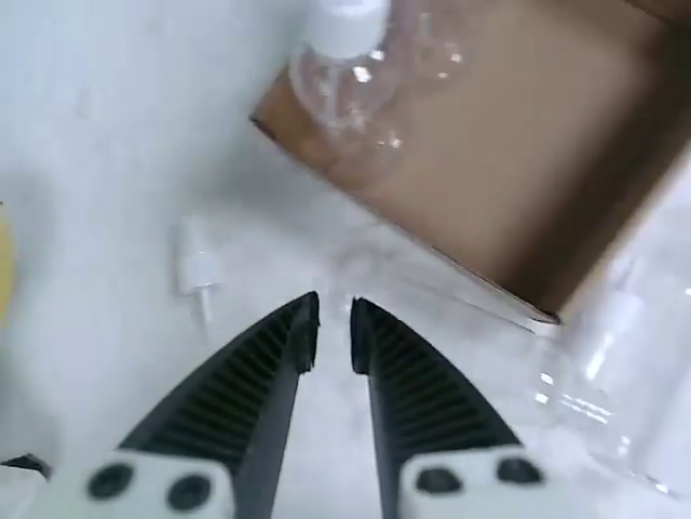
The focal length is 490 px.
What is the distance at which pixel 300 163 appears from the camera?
0.25 m

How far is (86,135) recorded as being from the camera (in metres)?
0.30

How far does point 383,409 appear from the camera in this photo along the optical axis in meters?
0.10

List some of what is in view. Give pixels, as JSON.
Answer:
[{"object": "clear bottle", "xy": [627, 368]}]

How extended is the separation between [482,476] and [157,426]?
0.06 meters

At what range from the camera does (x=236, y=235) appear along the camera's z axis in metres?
0.27

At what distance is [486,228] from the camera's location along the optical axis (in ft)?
0.82

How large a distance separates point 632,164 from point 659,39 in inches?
2.80

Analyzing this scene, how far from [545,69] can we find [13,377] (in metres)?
0.34

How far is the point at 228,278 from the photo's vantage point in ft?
0.88

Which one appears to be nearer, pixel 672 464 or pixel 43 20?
pixel 672 464

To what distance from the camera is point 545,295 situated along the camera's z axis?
0.778 ft

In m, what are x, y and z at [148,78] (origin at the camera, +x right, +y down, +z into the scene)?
(-0.128, -0.111, 0.298)

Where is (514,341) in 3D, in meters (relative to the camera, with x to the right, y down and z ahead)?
(0.078, 0.041, 0.244)

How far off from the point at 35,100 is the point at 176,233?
0.448ft

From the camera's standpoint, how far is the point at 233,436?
0.286 feet
